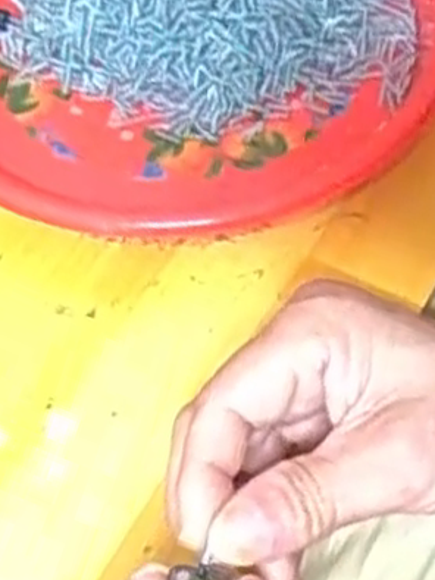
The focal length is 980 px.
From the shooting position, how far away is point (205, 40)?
0.430 metres

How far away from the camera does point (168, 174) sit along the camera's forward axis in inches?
16.25

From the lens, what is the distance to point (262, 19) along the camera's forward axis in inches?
16.86

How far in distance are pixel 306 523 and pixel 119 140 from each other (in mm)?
210

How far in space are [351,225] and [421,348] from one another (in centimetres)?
12.8

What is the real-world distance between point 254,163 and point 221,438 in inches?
6.55

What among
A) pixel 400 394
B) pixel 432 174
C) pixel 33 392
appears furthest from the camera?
pixel 432 174

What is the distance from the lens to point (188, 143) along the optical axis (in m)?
0.421

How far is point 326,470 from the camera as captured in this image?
277 mm

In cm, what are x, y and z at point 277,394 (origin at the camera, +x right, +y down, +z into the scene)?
(1.7, 3.0, 28.2)

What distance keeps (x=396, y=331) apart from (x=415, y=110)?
0.563 feet

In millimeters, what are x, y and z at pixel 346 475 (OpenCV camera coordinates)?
(36, 52, 272)

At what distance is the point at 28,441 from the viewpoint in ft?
1.198

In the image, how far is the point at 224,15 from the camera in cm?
42.9

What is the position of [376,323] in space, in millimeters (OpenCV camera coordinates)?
(46, 10, 284)

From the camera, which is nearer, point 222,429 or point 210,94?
point 222,429

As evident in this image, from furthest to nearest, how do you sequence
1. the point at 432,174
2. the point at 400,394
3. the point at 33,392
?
the point at 432,174 → the point at 33,392 → the point at 400,394

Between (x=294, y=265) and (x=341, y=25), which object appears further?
(x=341, y=25)

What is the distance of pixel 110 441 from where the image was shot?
360 millimetres

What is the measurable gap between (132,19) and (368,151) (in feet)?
0.390

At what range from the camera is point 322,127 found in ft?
1.396

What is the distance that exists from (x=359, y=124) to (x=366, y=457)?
0.647 feet

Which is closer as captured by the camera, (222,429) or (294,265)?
(222,429)
